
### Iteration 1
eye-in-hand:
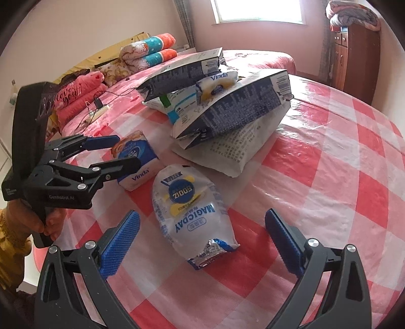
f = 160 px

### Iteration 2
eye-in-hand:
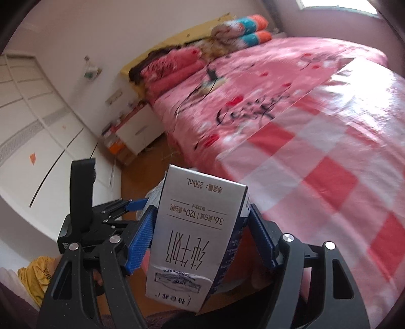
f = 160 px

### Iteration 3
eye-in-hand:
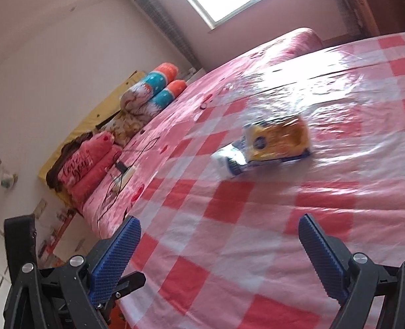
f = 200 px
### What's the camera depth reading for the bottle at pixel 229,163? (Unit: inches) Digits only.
9.4

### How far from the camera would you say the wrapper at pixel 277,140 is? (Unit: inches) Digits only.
8.3

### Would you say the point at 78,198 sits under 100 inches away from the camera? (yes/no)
Yes

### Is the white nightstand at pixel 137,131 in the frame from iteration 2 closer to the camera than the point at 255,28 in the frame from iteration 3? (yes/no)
Yes

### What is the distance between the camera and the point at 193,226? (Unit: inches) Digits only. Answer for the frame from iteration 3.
9.7

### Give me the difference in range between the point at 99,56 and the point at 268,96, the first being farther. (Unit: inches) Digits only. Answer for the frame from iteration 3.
73.5

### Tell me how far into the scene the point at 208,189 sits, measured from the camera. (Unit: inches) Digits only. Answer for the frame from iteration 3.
11.0

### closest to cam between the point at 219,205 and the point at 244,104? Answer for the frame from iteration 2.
point at 219,205

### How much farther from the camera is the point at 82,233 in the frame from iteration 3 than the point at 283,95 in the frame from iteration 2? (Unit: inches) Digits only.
46.8

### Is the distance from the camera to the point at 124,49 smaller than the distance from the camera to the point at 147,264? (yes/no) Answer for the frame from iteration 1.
No

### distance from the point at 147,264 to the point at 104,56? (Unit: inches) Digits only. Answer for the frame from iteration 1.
97.3

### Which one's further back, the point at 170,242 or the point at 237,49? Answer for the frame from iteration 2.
point at 237,49

